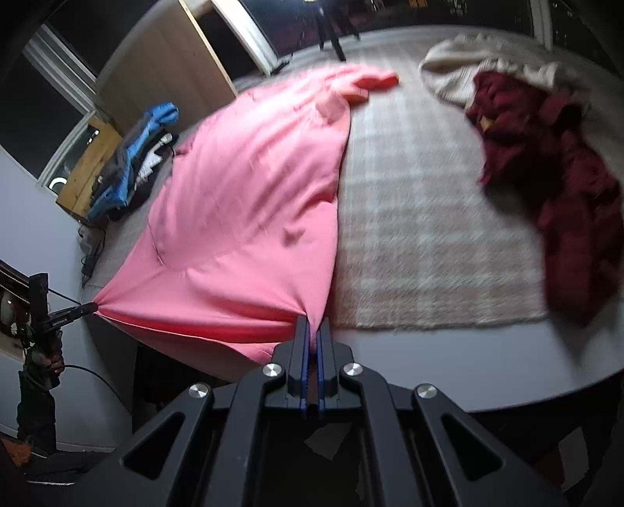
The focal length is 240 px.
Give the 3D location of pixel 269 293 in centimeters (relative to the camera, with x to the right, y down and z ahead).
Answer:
(-3.2, 2.5, 17.6)

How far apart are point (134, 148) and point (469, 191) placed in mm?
725

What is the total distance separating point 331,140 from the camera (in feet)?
0.858

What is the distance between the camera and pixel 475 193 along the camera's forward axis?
0.174m

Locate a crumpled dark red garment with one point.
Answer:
(554, 187)

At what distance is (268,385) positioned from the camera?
74 millimetres

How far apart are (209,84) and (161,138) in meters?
0.215

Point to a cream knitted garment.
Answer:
(468, 70)

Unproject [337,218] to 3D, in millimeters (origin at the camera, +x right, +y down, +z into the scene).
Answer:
(24, -38, 223)

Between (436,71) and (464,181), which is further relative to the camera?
(436,71)

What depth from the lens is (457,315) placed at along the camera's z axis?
5.77 inches

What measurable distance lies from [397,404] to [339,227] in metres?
0.170

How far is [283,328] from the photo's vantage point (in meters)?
0.160

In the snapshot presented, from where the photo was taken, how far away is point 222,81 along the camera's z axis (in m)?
0.508

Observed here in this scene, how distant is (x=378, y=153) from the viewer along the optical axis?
23.6 cm

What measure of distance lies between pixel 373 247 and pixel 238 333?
12.7 cm

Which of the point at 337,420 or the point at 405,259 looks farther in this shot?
the point at 405,259

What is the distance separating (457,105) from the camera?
0.223 m
